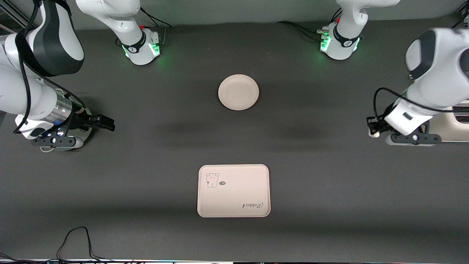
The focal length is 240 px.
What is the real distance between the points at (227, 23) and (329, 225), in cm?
112.7
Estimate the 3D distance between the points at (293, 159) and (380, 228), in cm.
42.3
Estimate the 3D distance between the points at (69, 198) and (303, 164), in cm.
103.0
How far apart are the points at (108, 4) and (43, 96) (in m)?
0.577
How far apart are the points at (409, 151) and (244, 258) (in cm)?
83.3
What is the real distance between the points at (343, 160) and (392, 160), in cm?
20.6
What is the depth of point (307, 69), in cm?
121.3
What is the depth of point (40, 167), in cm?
109.9
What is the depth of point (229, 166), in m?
1.054
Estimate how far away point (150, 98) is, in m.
1.194
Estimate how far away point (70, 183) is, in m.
1.066
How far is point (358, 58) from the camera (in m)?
1.224
